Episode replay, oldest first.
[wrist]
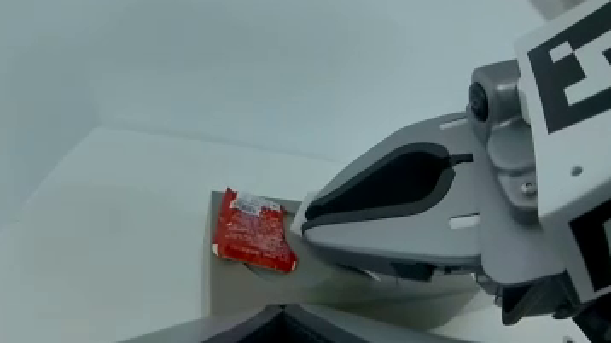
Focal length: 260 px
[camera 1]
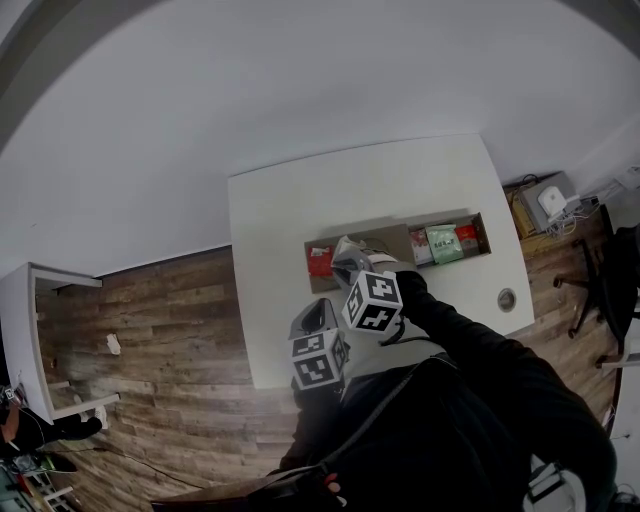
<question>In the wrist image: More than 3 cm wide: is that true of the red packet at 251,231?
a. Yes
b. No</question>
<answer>a</answer>
